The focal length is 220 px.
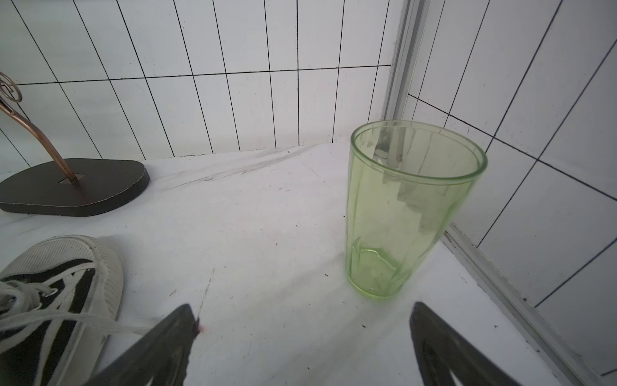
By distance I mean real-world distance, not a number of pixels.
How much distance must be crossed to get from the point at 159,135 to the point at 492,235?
1.844ft

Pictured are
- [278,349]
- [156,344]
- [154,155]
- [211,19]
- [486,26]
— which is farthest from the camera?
[154,155]

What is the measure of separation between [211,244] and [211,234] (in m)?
0.016

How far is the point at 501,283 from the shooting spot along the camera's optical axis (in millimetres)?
244

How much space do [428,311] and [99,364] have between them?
0.803ft

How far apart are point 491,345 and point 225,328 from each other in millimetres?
228

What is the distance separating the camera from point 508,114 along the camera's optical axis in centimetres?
24.8

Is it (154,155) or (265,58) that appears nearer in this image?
(265,58)

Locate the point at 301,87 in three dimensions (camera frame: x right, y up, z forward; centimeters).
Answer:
(0.3, 18.8, 41.7)

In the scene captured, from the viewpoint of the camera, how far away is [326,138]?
47.8 cm

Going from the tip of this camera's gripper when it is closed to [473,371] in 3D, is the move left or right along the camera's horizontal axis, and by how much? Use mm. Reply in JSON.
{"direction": "right", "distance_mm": 49}

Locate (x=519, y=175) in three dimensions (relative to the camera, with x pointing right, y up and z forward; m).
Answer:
(0.248, 0.018, 0.244)

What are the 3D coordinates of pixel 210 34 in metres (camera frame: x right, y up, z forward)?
(-0.147, 0.240, 0.353)

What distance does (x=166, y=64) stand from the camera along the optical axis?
1.198 feet

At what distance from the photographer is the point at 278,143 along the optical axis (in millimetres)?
467

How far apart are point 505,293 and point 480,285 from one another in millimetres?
30

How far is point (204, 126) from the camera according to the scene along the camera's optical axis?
425 mm

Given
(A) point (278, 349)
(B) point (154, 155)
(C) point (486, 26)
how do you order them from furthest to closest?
(B) point (154, 155) → (C) point (486, 26) → (A) point (278, 349)

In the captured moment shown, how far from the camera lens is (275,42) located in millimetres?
372

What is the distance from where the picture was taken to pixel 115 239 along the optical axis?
10.67 inches

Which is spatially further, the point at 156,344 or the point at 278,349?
the point at 278,349

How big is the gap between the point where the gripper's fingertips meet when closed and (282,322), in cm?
11.8

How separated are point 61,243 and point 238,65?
334 millimetres

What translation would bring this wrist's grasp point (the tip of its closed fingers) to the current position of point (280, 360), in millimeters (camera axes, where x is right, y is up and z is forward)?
(-17, -75, 78)

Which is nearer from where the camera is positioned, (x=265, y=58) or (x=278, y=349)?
(x=278, y=349)

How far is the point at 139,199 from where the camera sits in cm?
33.3

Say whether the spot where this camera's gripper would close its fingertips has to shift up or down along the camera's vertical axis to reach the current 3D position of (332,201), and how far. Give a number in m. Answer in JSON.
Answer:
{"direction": "up", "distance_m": 0.038}
